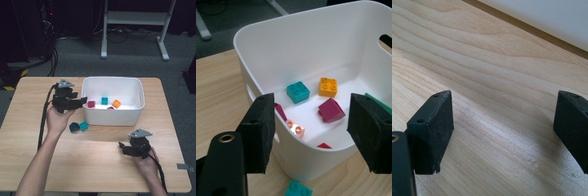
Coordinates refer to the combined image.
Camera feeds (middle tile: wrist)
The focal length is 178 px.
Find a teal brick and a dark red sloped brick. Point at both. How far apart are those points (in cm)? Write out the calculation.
Teal brick: at (297, 91), depth ≈ 31.8 cm
Dark red sloped brick: at (331, 110), depth ≈ 29.8 cm
Gap across the image ≈ 6.5 cm
Depth gap = 31.8 - 29.8 = 2.0 cm
Straight-line distance = sqrt(gap across the image^2 + depth gap^2) = sqrt(6.5^2 + 2.0^2) = 6.8 cm
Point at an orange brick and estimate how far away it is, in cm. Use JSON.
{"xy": [328, 86], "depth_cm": 33.5}
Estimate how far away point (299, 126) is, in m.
0.276
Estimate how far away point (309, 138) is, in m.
0.290
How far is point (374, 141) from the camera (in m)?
0.075
